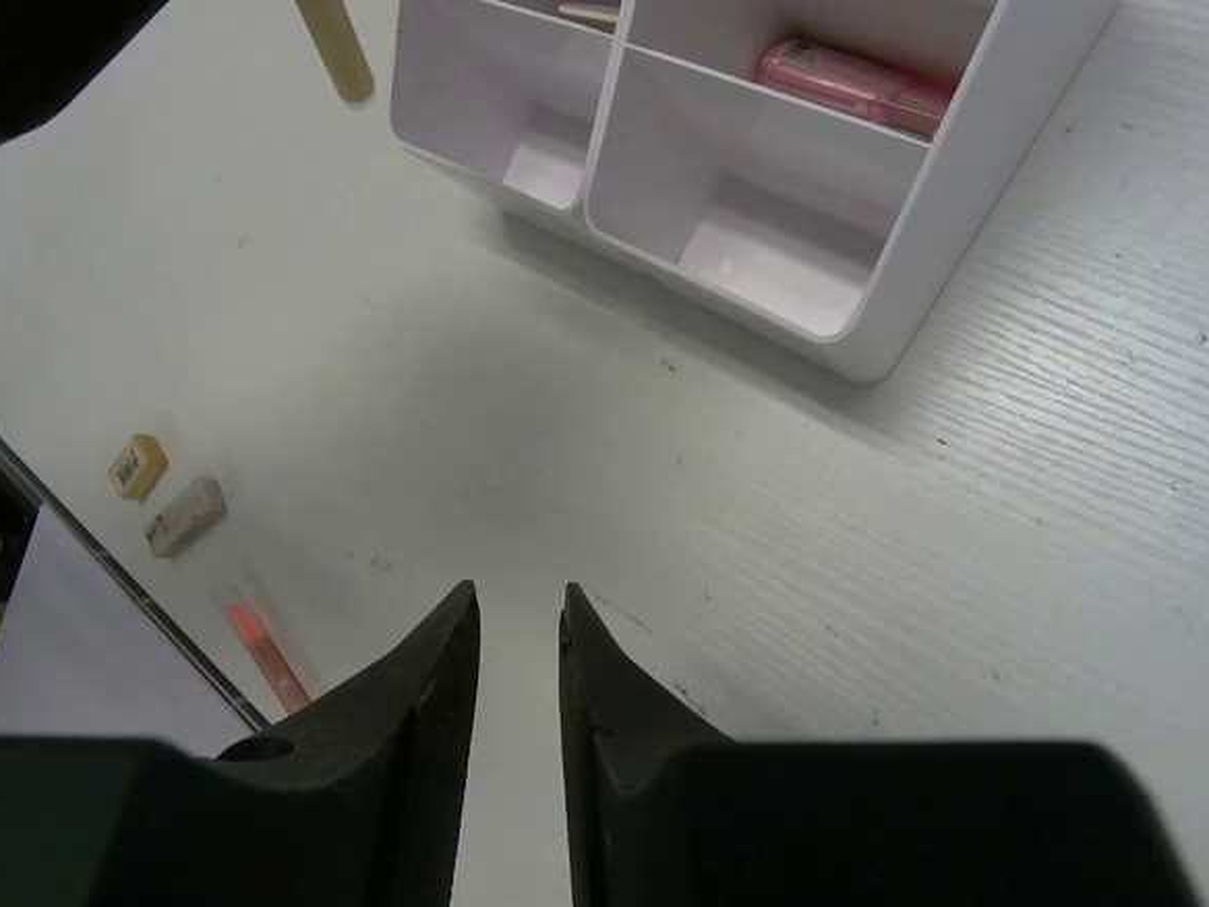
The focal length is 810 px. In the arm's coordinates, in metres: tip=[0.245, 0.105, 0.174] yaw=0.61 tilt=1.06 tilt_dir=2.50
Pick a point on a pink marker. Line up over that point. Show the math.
Pink marker: pixel (816, 73)
Spot straight below the gripper: (760, 593)
Offset right in the image: about 0.030 m
Offset up in the image: about 0.171 m
Image right, in the arm's axes = (cos(yaw), sin(yaw)) = (cos(0.61), sin(0.61)) = (0.820, 0.573)
Image up, in the arm's axes = (-sin(yaw), cos(yaw)) = (-0.573, 0.820)
Move = offset right * image right + offset up * image up = 0.030 * (0.820, 0.573) + 0.171 * (-0.573, 0.820) = (-0.073, 0.157) m
New position = tip + move = (0.245, 0.105) + (-0.073, 0.157) = (0.172, 0.262) m
Length of the move = sqrt((-0.073)^2 + 0.157^2) = 0.173 m
Already lined up (within 0.02 m)? 0.173 >= 0.02, so no
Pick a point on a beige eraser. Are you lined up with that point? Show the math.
Beige eraser: pixel (141, 460)
Spot straight below the gripper: (760, 593)
Offset right in the image: about -0.344 m
Offset up in the image: about 0.070 m
Image right, in the arm's axes = (cos(yaw), sin(yaw)) = (cos(0.61), sin(0.61)) = (0.820, 0.573)
Image up, in the arm's axes = (-sin(yaw), cos(yaw)) = (-0.573, 0.820)
Move = offset right * image right + offset up * image up = -0.344 * (0.820, 0.573) + 0.070 * (-0.573, 0.820) = (-0.322, -0.140) m
New position = tip + move = (0.245, 0.105) + (-0.322, -0.140) = (-0.077, -0.035) m
Length of the move = sqrt((-0.322)^2 + (-0.140)^2) = 0.351 m
Lined up (within 0.02 m)? 0.351 >= 0.02, so no
